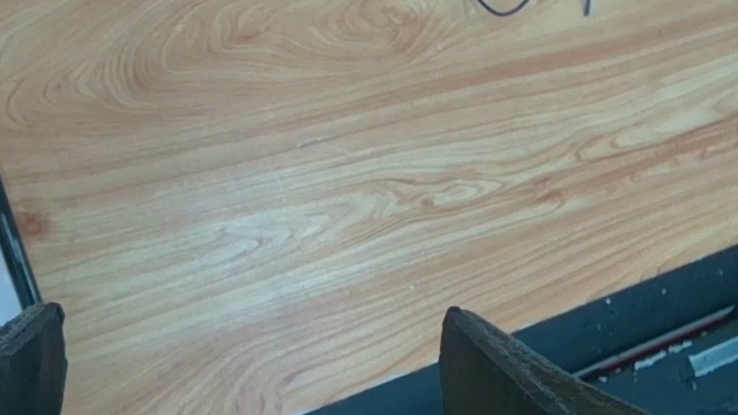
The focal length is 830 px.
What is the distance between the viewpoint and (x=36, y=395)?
4.70 inches

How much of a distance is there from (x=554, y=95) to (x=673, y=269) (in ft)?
0.395

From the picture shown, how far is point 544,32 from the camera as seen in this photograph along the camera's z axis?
44.5cm

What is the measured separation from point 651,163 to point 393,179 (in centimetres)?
15.5

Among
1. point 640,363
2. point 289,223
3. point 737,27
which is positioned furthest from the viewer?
point 737,27

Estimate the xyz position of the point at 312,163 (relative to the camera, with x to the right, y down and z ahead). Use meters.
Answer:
(-0.027, -0.020, 0.382)

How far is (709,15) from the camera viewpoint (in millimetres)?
495

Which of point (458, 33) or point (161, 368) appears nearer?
point (161, 368)

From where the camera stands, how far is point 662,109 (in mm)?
474

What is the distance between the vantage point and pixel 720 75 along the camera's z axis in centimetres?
49.5

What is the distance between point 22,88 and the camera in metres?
0.328

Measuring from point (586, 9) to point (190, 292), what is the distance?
260 millimetres

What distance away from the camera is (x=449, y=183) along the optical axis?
0.413 m

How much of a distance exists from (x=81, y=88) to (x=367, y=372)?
182 millimetres

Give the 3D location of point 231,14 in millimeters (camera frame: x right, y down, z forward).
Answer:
(-63, -87, 371)

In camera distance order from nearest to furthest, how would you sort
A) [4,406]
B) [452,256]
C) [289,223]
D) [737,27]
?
[4,406], [289,223], [452,256], [737,27]

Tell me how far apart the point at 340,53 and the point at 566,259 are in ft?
0.519

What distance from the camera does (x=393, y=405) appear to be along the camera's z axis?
0.397 m

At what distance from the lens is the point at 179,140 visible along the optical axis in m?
0.356

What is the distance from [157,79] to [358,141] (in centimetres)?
9.9

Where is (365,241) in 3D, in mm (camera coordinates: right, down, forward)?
(-3, 16, 391)

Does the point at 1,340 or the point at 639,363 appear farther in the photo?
the point at 639,363

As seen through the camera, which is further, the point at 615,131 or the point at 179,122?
the point at 615,131
